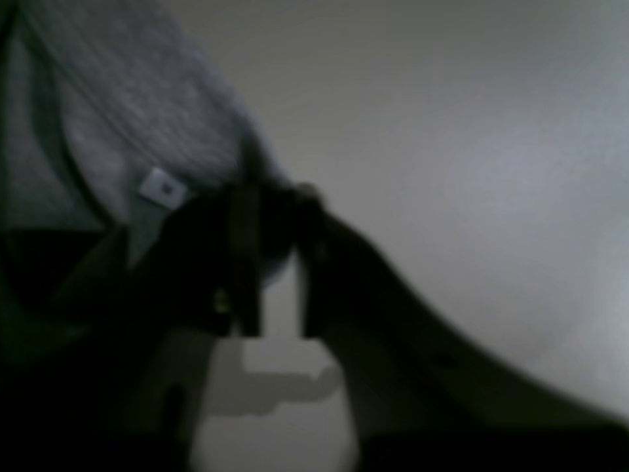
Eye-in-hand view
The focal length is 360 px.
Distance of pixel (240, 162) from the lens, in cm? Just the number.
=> 12.6
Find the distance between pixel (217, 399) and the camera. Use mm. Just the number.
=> 148
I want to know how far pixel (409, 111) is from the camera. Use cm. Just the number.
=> 14.0
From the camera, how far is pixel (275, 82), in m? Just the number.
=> 0.138
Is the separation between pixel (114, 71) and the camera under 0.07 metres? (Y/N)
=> N
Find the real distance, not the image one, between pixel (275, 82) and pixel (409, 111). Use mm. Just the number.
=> 52
